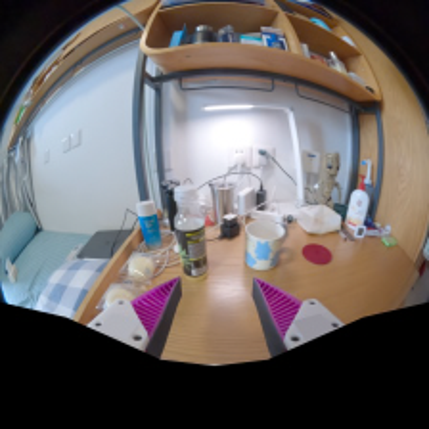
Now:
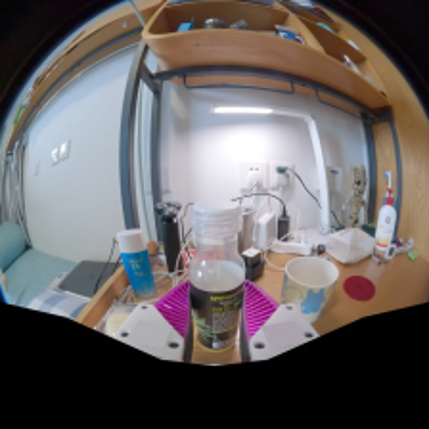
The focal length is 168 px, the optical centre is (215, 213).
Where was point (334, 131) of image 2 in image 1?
[316, 119]
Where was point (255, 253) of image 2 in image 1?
[232, 217]
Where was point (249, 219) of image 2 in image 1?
[231, 192]
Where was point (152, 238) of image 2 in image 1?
[158, 207]
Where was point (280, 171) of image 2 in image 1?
[261, 153]
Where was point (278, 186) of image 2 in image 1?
[259, 166]
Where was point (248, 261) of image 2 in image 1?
[226, 223]
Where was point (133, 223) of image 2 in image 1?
[145, 195]
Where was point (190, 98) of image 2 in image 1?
[186, 93]
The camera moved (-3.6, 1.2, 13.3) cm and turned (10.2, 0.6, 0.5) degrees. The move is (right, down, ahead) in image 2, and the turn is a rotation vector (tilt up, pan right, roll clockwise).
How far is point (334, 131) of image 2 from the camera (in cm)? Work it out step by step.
In image 1: (316, 119)
Lens distortion: too large to triangulate
Depth ≈ 45.0 cm
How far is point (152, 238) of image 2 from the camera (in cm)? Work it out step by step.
In image 1: (158, 207)
Lens distortion: small
Without the rotation = (158, 207) rotated by (-10.2, -0.6, -0.5) degrees = (156, 238)
Disparity in x = 156 - 152 = 4 px, too small to triangulate
Depth ≈ 49.7 cm
